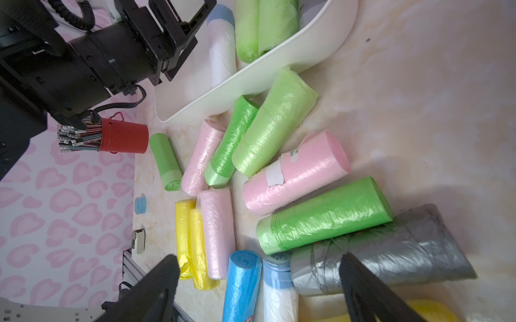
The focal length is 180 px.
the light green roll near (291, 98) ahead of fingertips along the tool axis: 149 millimeters.
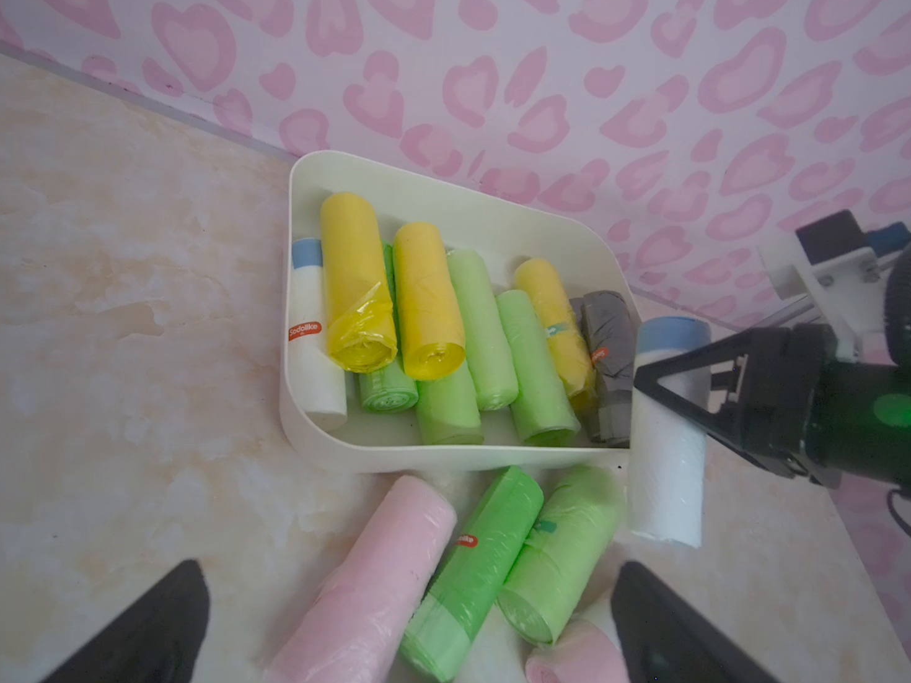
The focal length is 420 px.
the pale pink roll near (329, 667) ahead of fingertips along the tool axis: 61 millimeters.
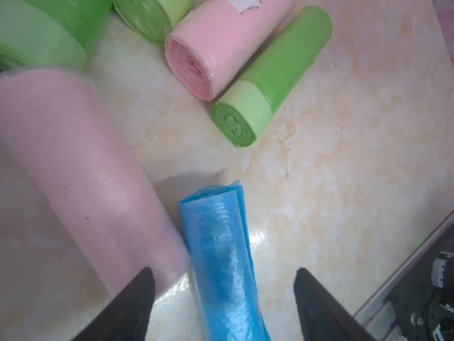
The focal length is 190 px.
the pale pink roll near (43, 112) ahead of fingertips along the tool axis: 34 millimeters.
